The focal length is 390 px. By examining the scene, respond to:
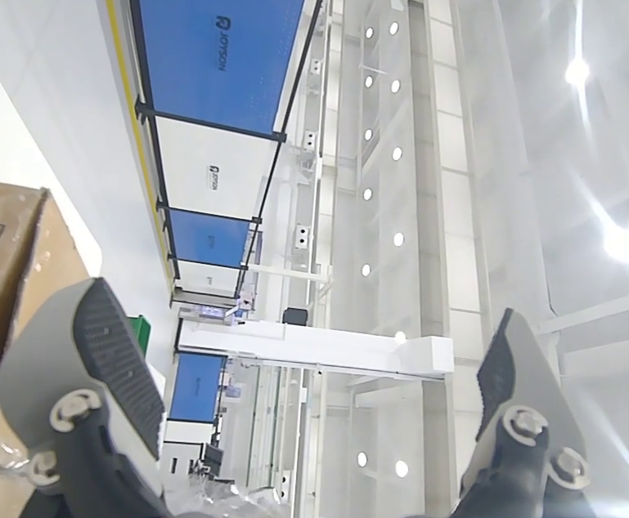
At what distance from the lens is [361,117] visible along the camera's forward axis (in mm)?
7922

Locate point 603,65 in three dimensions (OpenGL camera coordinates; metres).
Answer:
(2.976, 2.006, -4.079)

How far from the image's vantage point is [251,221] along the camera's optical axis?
425.8 cm

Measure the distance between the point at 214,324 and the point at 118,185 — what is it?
151.37 inches

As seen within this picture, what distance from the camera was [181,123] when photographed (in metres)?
3.10

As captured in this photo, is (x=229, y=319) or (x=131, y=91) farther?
(x=229, y=319)

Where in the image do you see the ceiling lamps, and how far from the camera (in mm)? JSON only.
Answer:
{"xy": [577, 69], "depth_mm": 4350}

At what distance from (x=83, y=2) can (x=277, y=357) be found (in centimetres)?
505.6

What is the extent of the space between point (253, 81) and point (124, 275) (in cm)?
195.4

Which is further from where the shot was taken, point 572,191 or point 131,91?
point 572,191

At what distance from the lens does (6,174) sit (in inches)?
15.64

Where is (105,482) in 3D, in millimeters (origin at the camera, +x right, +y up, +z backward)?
(-37, -39, -64)

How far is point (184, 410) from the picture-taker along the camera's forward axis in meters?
6.12

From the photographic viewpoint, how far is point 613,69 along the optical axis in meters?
3.97

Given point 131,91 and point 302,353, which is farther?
point 302,353

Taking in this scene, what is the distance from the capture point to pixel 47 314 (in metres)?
0.08

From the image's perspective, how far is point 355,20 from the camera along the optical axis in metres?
8.11

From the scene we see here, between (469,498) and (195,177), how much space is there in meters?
3.85
